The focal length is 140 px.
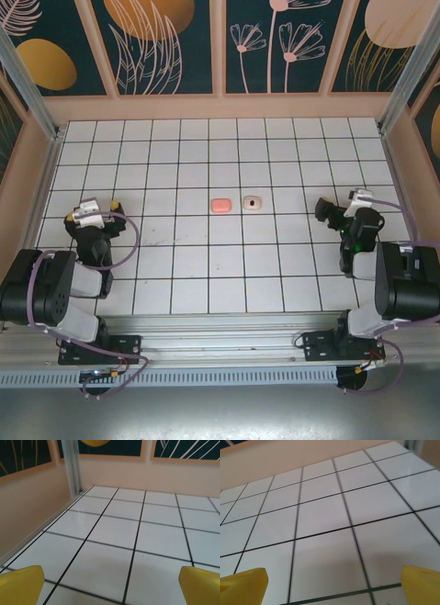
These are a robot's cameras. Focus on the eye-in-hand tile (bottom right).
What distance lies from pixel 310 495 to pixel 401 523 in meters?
0.202

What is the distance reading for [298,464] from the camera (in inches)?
17.13

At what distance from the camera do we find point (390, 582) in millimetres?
154

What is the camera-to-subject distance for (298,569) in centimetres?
19.4

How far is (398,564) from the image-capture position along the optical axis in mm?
165

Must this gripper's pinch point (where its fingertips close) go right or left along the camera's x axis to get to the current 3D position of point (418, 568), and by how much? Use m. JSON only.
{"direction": "right", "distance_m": 0.051}

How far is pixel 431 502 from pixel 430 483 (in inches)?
2.21

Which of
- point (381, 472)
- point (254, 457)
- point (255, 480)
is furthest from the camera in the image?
point (255, 480)

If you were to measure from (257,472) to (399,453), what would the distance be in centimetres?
42.8

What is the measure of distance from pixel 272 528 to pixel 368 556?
0.626 feet

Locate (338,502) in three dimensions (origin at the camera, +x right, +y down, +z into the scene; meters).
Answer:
(0.016, -0.043, 0.275)

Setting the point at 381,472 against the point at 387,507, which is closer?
the point at 387,507

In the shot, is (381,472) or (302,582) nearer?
(302,582)

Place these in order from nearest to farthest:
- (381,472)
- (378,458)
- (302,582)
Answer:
1. (302,582)
2. (381,472)
3. (378,458)

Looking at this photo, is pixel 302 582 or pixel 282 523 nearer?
pixel 302 582

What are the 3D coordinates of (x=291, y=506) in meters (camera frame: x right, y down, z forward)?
(-0.088, -0.039, 0.307)

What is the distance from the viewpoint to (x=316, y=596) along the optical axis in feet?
0.535

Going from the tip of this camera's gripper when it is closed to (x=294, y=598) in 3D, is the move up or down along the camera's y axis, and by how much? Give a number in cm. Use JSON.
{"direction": "down", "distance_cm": 5.8}

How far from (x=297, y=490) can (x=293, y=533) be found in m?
0.142

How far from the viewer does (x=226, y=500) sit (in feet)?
1.343

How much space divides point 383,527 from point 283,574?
0.164m

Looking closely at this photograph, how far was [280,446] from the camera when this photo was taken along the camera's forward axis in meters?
0.394

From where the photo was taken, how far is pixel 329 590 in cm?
16.4

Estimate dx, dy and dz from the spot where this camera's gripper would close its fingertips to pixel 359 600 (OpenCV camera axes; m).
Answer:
(0.031, 0.050, 0.057)

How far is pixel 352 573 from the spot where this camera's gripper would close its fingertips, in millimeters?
88

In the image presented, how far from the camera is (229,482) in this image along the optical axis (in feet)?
1.495

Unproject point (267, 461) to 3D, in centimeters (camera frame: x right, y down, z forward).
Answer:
(-19.3, -19.6, 42.0)
